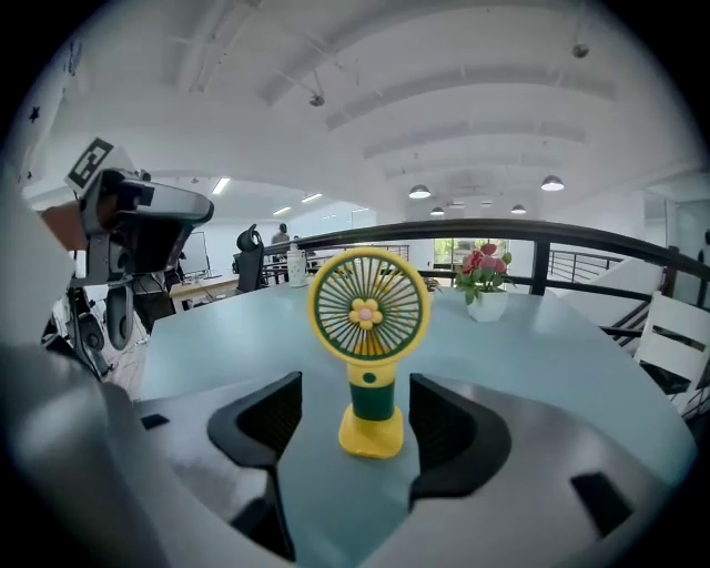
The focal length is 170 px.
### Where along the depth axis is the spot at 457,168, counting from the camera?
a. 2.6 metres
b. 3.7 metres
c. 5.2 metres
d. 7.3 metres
b. 3.7 metres

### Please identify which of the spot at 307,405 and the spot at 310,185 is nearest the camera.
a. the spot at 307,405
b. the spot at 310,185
a. the spot at 307,405

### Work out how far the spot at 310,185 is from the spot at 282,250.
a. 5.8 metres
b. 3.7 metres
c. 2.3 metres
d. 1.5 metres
c. 2.3 metres

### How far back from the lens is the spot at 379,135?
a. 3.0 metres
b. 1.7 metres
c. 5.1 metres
a. 3.0 metres

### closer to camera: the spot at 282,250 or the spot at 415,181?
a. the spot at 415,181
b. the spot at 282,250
b. the spot at 282,250

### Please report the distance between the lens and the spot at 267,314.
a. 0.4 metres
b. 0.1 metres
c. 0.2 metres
a. 0.4 metres

